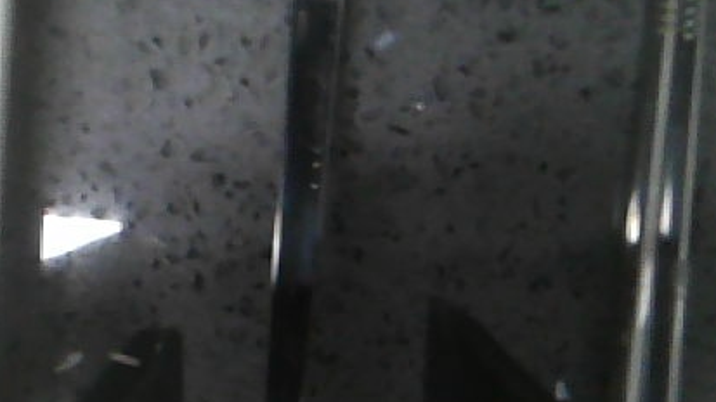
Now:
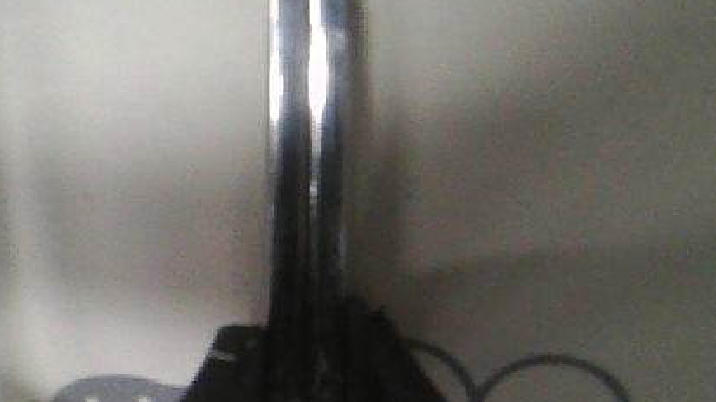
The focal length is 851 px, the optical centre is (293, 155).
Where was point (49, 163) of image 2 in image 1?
out of view
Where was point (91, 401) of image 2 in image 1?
out of view
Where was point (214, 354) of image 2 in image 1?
on the gripper
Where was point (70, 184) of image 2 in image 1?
out of view
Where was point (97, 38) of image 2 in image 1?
out of view
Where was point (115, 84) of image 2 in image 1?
out of view
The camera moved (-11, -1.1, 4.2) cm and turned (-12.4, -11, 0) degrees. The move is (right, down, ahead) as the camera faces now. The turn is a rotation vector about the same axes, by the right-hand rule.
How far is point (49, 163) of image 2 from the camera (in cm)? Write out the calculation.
In image 1: out of view, so can't triangulate
Depth by eye ≈ 12.3 cm
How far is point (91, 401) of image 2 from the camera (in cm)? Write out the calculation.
In image 1: out of view, so can't triangulate
Depth by eye ≈ 13.6 cm
